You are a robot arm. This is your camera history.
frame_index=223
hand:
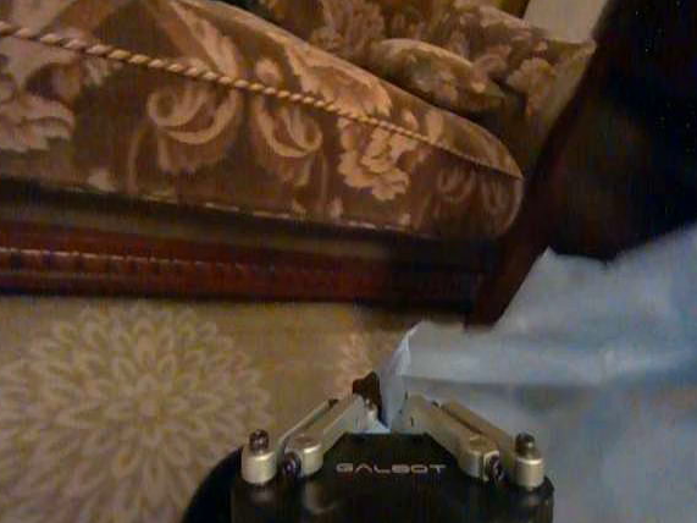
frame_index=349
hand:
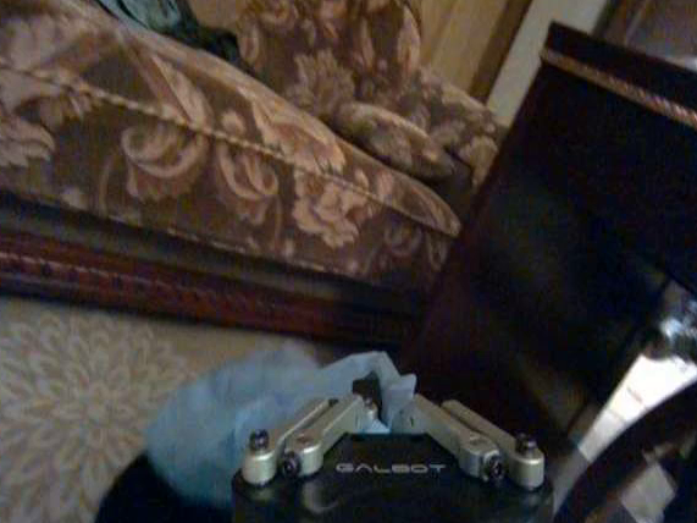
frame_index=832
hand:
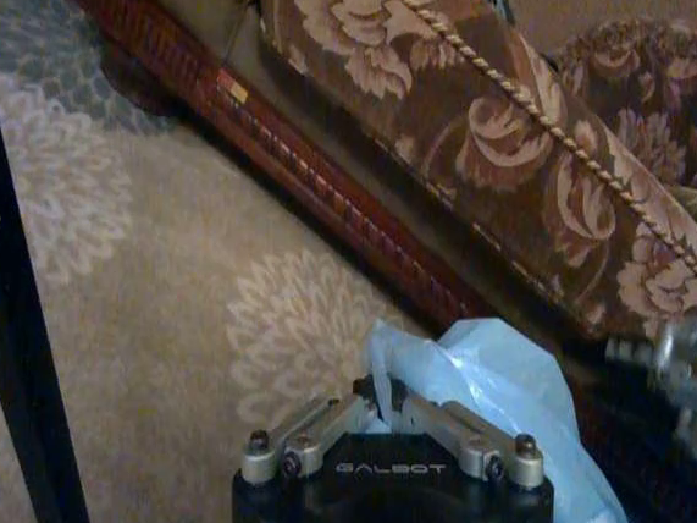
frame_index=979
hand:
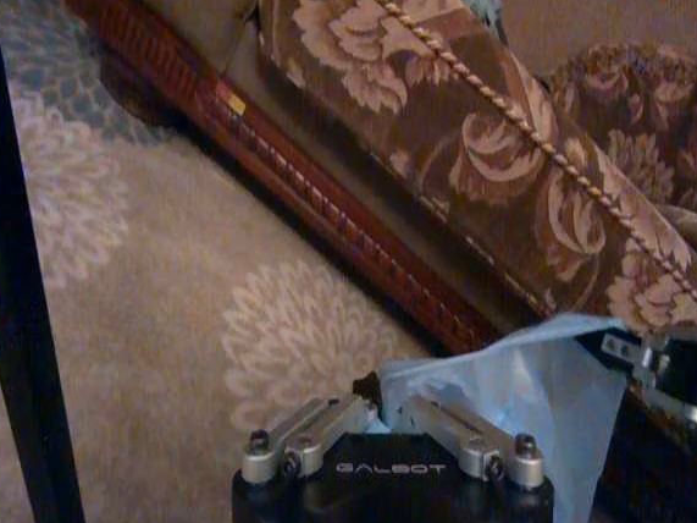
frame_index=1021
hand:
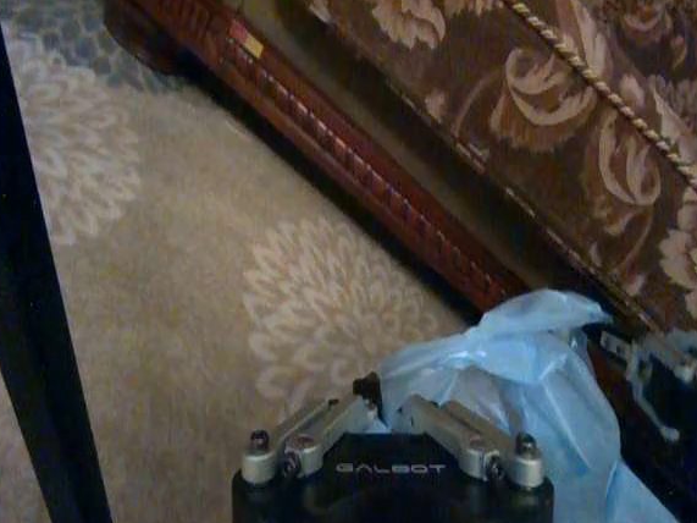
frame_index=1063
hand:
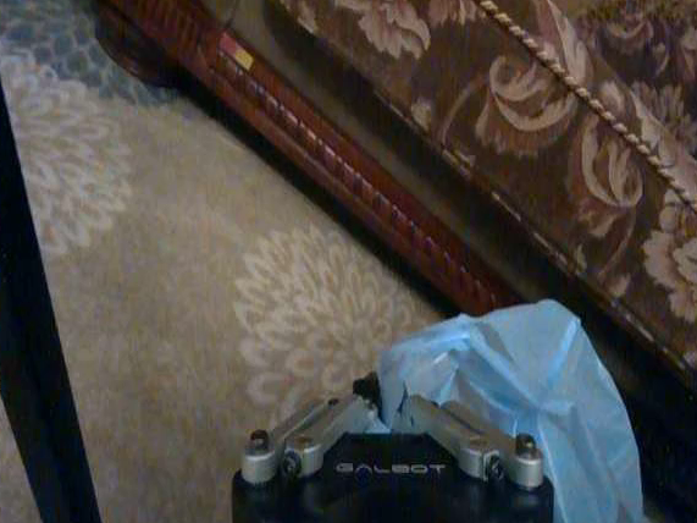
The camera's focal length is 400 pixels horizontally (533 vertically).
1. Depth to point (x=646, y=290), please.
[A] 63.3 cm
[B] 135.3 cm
A
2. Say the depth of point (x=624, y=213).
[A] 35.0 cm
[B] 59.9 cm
B
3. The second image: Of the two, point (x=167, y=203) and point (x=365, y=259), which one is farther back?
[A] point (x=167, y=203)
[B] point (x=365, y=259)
B
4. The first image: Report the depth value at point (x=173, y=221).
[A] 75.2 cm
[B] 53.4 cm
A
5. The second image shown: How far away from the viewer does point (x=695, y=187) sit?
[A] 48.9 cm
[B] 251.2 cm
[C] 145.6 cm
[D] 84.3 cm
A
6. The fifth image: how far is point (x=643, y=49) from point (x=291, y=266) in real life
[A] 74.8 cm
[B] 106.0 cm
B
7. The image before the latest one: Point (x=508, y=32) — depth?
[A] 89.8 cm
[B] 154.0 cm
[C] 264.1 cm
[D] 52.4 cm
D
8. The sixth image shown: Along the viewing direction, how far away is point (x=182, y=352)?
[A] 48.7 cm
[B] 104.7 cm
A
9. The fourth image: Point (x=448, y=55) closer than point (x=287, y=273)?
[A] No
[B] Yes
B
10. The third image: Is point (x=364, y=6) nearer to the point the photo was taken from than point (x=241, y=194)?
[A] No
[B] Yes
B
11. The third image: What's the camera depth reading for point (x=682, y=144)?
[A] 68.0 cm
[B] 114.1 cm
B
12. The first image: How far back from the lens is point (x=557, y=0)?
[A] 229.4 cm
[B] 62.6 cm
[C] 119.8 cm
A
